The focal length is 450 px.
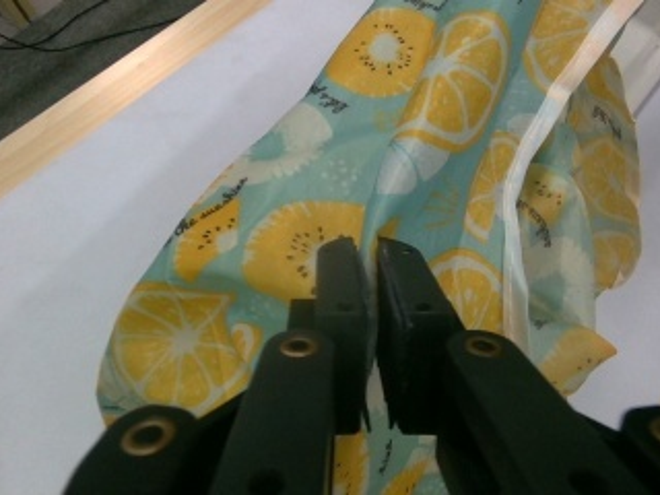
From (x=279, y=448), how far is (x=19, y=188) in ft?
1.413

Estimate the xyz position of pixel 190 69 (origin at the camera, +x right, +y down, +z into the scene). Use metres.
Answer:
(-0.138, -0.177, 0.440)

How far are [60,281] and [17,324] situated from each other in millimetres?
43

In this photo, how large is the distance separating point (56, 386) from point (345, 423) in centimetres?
32.2

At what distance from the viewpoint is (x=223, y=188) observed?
0.511 feet

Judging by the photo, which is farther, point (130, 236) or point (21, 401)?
point (130, 236)

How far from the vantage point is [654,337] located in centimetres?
35.5

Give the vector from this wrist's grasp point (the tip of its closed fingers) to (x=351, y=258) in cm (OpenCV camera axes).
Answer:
(-0.3, -0.5, -1.3)

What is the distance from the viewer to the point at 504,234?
132 mm

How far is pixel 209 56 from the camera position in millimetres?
447

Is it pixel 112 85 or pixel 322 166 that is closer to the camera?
pixel 322 166

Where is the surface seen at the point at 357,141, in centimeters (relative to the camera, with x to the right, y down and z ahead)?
(0.9, -3.4, 14.2)

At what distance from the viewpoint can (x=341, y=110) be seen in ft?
0.495

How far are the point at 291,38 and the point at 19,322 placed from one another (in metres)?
0.360

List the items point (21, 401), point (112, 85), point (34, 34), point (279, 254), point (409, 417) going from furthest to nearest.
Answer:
point (34, 34)
point (112, 85)
point (21, 401)
point (279, 254)
point (409, 417)

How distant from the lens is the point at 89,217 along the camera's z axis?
0.374 metres

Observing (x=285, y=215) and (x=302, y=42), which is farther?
(x=302, y=42)

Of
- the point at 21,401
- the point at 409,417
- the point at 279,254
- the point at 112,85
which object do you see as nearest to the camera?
the point at 409,417

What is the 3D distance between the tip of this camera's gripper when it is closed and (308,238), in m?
0.025

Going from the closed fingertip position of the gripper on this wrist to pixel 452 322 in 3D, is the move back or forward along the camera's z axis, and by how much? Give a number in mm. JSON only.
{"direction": "back", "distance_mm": 37}

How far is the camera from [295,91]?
43.3 cm

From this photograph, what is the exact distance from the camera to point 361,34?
0.531 ft

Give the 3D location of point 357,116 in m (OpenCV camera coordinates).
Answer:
(0.009, -0.043, 0.148)

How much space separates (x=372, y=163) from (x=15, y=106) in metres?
1.425

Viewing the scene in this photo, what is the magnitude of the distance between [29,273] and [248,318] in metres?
0.290

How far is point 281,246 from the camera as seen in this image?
0.135 meters

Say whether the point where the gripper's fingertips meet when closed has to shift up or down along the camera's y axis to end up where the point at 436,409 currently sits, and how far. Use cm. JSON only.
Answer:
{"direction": "down", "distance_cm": 2.1}
